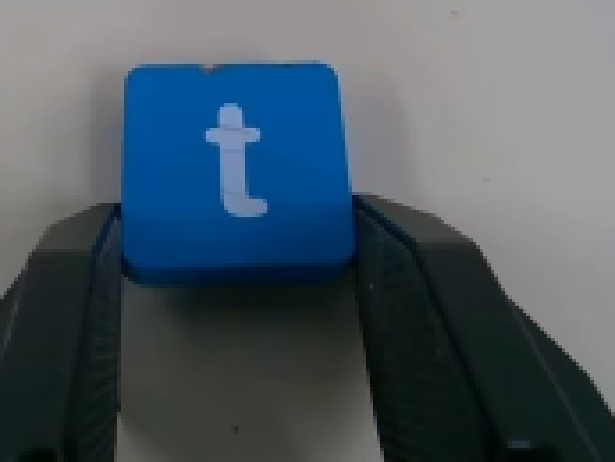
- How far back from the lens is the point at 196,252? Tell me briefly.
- The point at 196,252 sits about 9.3 centimeters away.
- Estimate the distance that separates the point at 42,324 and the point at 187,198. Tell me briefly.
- Approximately 3.3 centimeters.
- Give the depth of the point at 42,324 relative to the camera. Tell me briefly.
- It's roughly 6.6 centimeters from the lens.
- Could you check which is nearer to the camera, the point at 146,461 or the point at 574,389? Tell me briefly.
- The point at 574,389 is closer to the camera.
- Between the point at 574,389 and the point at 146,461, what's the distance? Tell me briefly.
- It comes to 6.1 centimeters.
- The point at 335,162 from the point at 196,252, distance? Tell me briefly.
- It comes to 2.3 centimeters.
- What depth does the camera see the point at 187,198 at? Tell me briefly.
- Approximately 9.5 centimeters.
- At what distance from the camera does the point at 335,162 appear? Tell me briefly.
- Approximately 10.0 centimeters.
